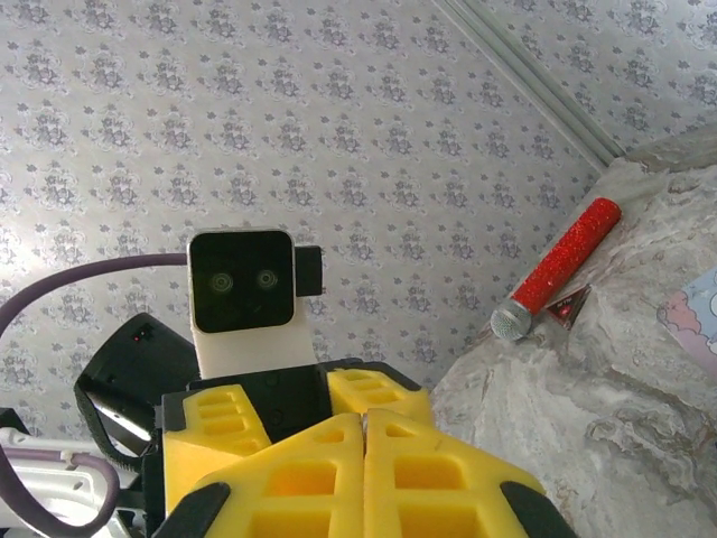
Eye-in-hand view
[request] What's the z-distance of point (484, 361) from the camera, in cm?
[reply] 61.1 centimetres.
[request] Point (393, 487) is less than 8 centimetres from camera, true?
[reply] Yep.
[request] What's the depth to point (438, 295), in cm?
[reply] 73.2 centimetres.
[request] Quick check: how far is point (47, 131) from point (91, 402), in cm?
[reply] 57.4 centimetres.
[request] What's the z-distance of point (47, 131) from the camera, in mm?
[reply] 629 millimetres.
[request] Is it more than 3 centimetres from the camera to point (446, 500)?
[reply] Yep.
